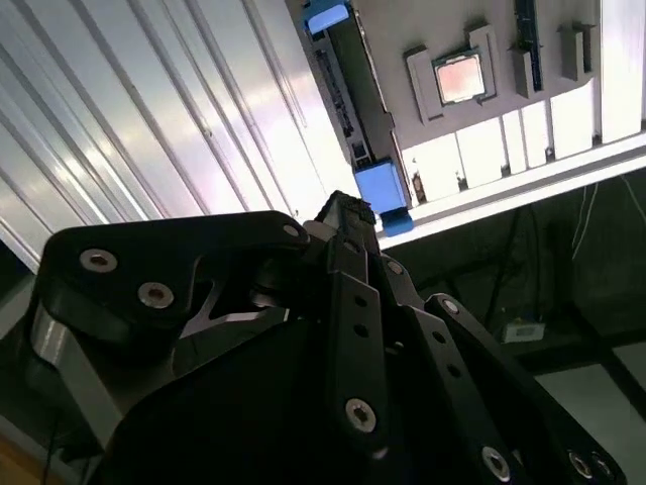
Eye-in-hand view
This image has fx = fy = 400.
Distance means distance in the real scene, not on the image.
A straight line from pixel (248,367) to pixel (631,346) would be 2026 millimeters long.
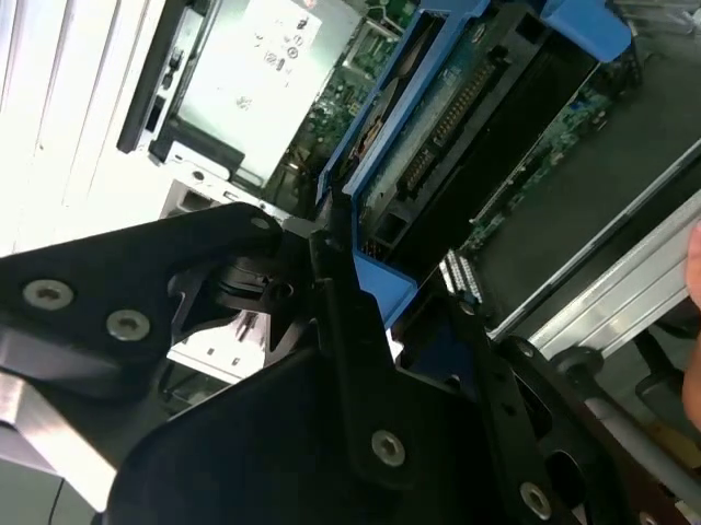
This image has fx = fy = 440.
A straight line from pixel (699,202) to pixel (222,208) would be 588 millimeters long.
